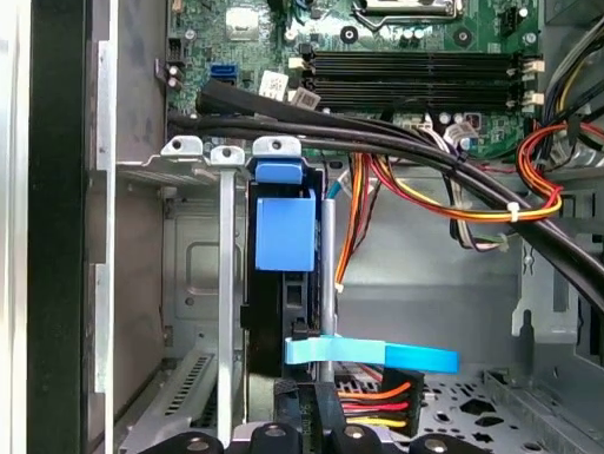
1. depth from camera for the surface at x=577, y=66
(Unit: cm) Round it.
30
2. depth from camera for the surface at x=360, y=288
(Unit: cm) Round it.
33
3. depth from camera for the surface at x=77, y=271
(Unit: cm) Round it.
15
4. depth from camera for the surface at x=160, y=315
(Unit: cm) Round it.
31
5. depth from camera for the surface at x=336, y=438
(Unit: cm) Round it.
11
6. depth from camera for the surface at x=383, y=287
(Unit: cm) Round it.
33
